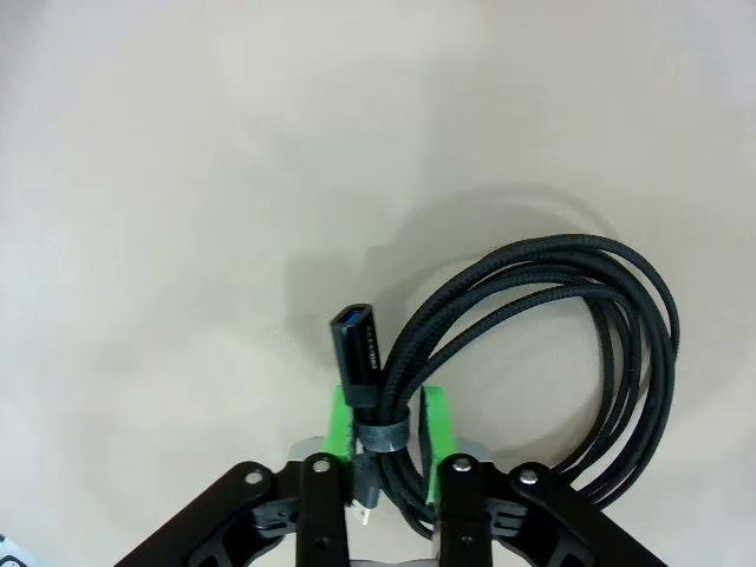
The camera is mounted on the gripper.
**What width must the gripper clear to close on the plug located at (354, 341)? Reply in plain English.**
Measured across, the plug located at (354, 341) comes to 12 mm.

